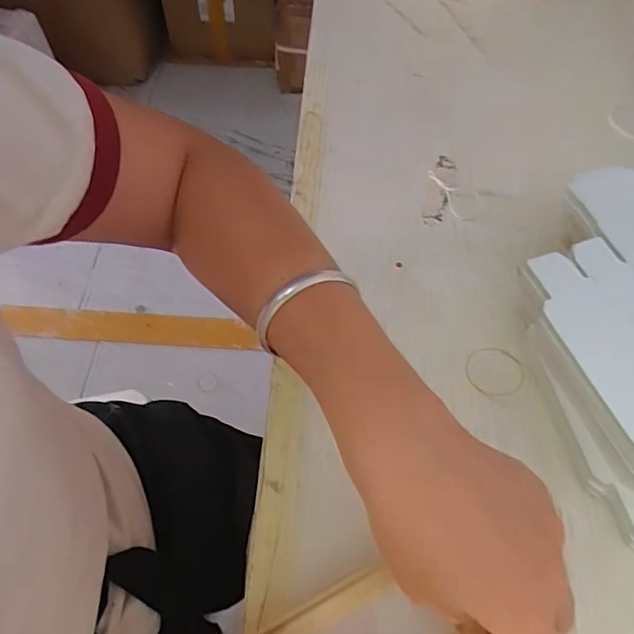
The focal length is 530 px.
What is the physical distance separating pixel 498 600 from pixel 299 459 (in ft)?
0.451

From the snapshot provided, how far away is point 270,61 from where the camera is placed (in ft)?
5.176

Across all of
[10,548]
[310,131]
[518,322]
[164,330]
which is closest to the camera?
[10,548]

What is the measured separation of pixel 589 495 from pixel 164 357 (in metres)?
0.975

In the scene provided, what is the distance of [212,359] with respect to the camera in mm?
1146

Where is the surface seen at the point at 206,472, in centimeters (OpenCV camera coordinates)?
(-10.4, 14.6, 50.0)

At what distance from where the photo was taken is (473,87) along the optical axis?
54.5 centimetres

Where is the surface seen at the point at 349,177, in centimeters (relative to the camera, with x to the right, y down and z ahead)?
(2.7, -11.4, 43.6)

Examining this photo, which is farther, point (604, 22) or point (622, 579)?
point (604, 22)

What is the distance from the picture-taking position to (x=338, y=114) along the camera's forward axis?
0.502 metres

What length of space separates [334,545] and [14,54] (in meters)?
0.275

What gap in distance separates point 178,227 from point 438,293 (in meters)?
0.182

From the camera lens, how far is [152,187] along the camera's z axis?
0.282 m

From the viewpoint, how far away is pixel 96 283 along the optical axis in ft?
4.168

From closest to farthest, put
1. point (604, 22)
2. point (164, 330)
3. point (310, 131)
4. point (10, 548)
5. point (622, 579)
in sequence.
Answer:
1. point (10, 548)
2. point (622, 579)
3. point (310, 131)
4. point (604, 22)
5. point (164, 330)

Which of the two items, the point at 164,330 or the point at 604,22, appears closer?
the point at 604,22

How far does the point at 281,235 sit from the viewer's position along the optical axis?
0.277 meters

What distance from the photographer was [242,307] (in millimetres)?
290

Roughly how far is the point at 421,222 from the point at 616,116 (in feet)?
0.695

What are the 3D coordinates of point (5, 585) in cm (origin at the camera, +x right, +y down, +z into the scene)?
(-14.4, 12.4, 24.6)

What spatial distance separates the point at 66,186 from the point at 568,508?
0.303 m

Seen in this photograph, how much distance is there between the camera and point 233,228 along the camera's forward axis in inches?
11.17
